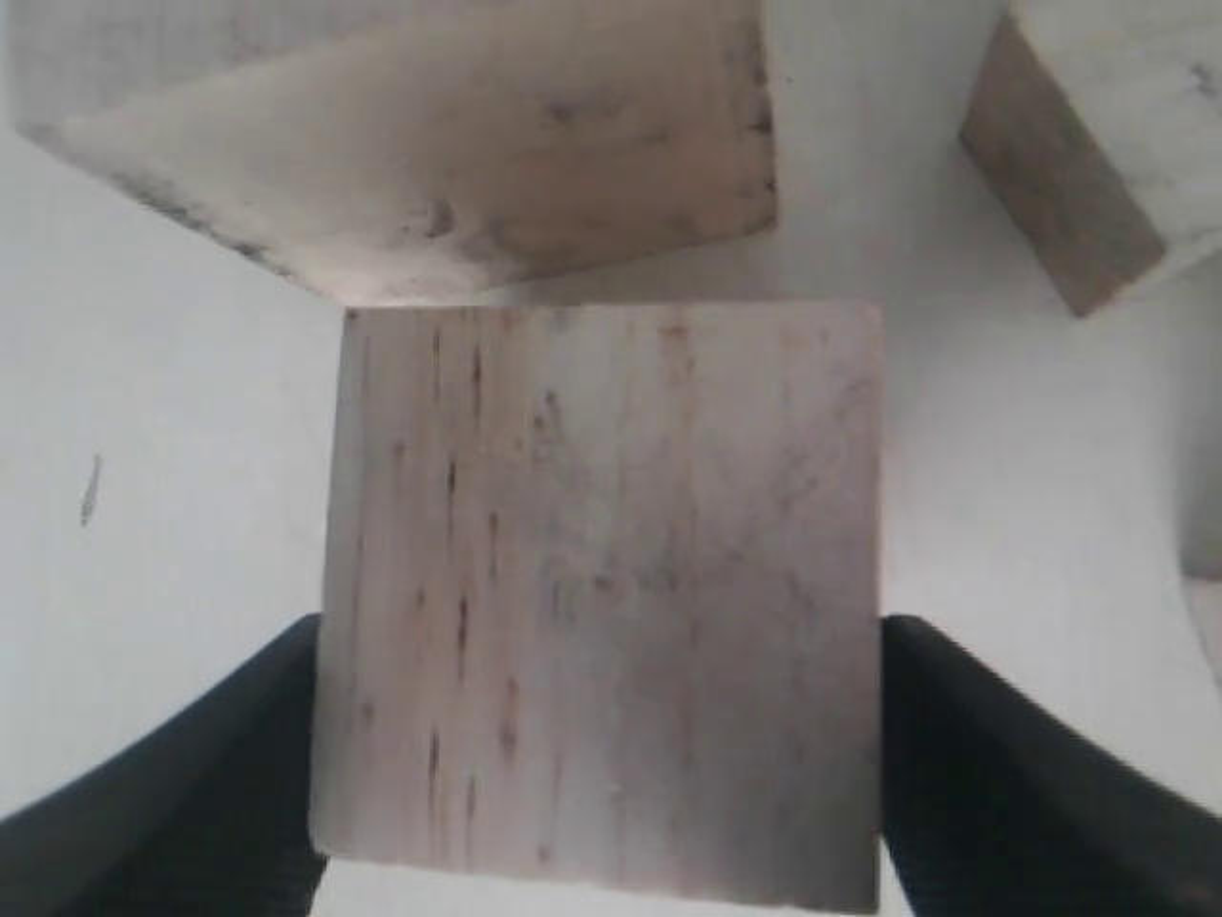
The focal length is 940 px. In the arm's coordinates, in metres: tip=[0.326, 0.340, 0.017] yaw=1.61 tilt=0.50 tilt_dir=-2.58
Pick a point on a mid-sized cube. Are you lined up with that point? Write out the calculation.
Mid-sized cube: pixel (602, 593)
Spot straight below the gripper: (620, 683)
Offset right in the picture ≈ 0.005 m
Offset up in the picture ≈ 0.015 m
Picture right, in the arm's axes = (cos(yaw), sin(yaw)) = (cos(1.61), sin(1.61)) = (-0.039, 0.999)
Picture up, in the arm's axes = (-sin(yaw), cos(yaw)) = (-0.999, -0.039)
Move = offset right * picture right + offset up * picture up = 0.005 * (-0.039, 0.999) + 0.015 * (-0.999, -0.039) = (-0.015, 0.004) m
Goal = tip + move = (0.326, 0.340) + (-0.015, 0.004) = (0.311, 0.344) m
Distance to move = sqrt((-0.015)^2 + 0.004^2) = 0.016 m
Lined up (within 0.02 m)? 0.016 < 0.02, so yes
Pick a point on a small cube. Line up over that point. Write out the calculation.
Small cube: pixel (1108, 136)
Spot straight below the gripper: (620, 683)
Offset right in the picture ≈ 0.058 m
Offset up in the picture ≈ 0.067 m
Picture right, in the arm's axes = (cos(yaw), sin(yaw)) = (cos(1.61), sin(1.61)) = (-0.039, 0.999)
Picture up, in the arm's axes = (-sin(yaw), cos(yaw)) = (-0.999, -0.039)
Move = offset right * picture right + offset up * picture up = 0.058 * (-0.039, 0.999) + 0.067 * (-0.999, -0.039) = (-0.069, 0.055) m
Goal = tip + move = (0.326, 0.340) + (-0.069, 0.055) = (0.257, 0.395) m
Distance to move = sqrt((-0.069)^2 + 0.055^2) = 0.088 m
Already lined up (within 0.02 m)? 0.088 >= 0.02, so no
